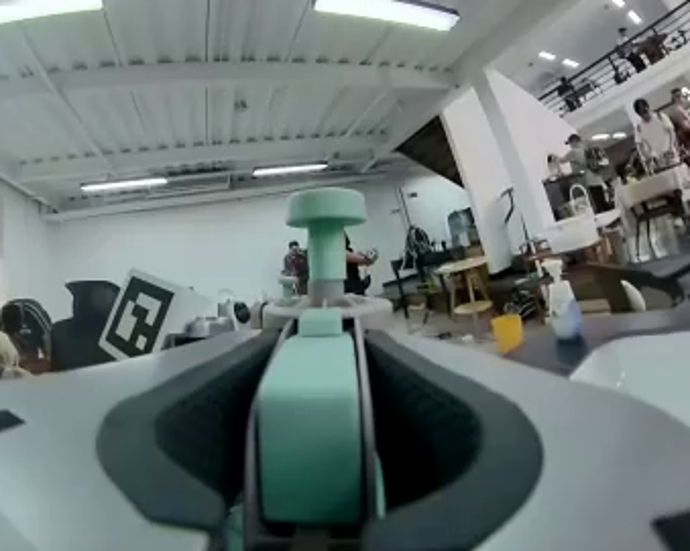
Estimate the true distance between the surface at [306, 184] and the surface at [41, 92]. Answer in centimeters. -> Around 392.4 centimeters.
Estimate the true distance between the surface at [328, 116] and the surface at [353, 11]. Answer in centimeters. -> Around 220.2 centimeters.
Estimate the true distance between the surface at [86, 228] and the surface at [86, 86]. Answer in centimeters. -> Around 345.0 centimeters.
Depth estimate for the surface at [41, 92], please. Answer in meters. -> Around 1.505 meters.
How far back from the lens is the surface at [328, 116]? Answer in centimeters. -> Around 362.3 centimeters.
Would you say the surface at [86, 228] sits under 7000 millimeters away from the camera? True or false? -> True.
